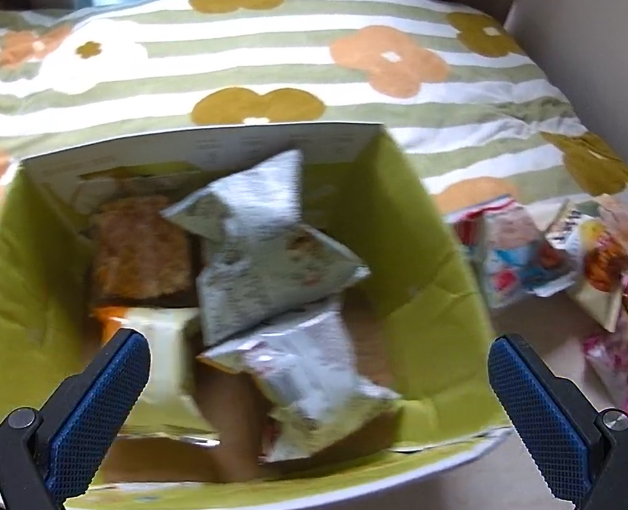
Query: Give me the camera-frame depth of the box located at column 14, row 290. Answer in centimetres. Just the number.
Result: 22.8
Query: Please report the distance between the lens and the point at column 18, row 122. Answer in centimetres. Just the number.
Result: 64.7
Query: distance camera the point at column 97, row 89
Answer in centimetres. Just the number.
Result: 72.3
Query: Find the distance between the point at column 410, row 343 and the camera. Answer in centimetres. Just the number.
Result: 30.3
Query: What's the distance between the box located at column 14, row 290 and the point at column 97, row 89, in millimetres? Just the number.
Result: 673
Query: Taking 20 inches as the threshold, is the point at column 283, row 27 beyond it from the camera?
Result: Yes.
